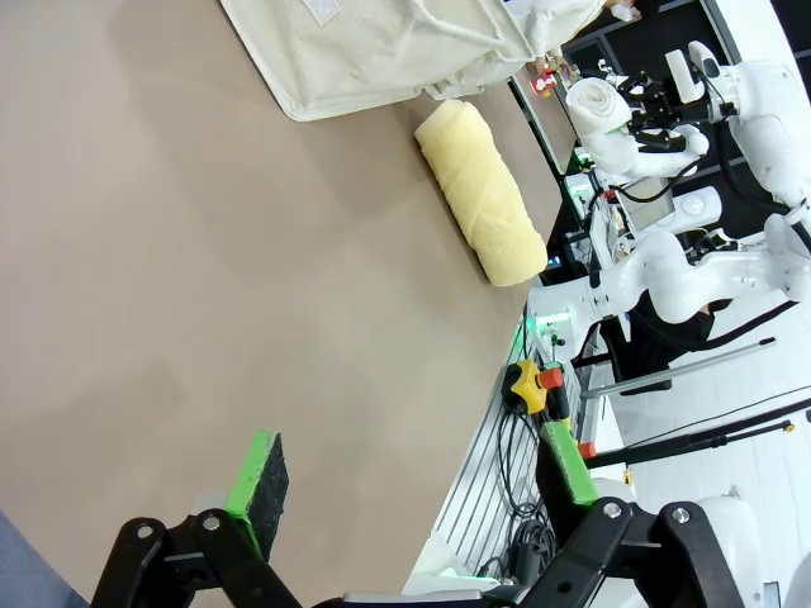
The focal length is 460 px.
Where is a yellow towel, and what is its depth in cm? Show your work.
Pixel: (480, 189)
Opposite edges: (438, 107), (525, 280)
Size in pixels = sqrt((525 - 438)^2 + (280 - 107)^2) = 194 px
Real size: about 21.8 cm
Distance = focal length * real size / size in pixels = 460 * 21.8 / 194 = 51.7 cm
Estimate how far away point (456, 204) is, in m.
0.510
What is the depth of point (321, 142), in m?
0.360
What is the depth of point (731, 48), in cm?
277.3
